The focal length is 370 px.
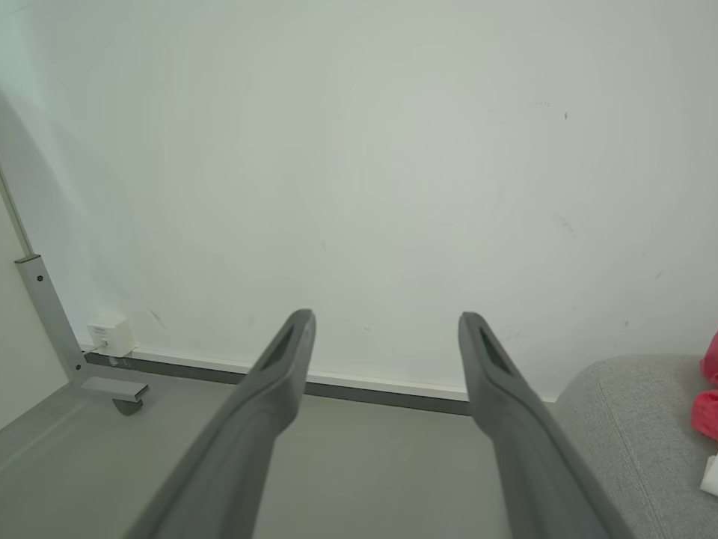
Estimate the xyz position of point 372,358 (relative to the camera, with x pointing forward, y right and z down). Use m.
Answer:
(0.750, 0.027, 0.182)

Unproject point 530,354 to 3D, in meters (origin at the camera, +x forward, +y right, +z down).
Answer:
(0.647, 0.315, 0.157)

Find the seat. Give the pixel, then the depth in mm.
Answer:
(631, 426), 306 mm

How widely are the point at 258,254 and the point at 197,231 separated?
0.134m

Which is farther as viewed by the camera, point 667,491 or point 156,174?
point 156,174

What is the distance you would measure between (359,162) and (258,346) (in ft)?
1.516

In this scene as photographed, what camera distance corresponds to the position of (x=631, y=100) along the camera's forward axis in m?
0.459

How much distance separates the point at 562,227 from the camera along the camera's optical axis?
0.549 m

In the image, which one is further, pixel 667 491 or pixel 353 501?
pixel 353 501

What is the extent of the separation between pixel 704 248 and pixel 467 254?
358 mm

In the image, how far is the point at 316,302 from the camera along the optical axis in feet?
2.399

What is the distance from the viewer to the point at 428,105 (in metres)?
0.539

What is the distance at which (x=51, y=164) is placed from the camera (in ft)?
2.569

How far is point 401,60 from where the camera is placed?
0.527 m

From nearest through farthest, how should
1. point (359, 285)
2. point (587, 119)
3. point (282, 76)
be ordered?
point (587, 119) < point (282, 76) < point (359, 285)

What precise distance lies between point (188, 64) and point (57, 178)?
41.4 cm

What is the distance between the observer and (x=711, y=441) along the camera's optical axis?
257 millimetres

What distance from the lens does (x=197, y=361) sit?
0.885 m
